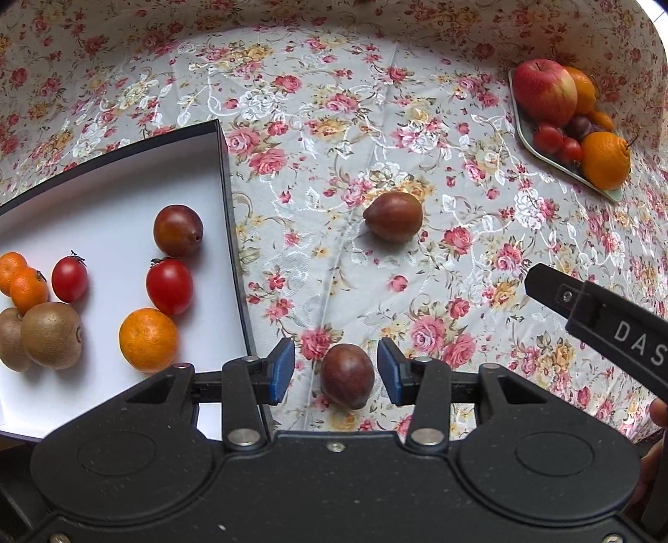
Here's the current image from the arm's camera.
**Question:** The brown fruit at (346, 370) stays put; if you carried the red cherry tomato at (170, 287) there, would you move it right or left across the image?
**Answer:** right

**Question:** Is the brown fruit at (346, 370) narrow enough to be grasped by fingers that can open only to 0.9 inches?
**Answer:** no

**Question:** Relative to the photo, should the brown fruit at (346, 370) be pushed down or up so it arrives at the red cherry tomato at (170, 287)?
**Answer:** up

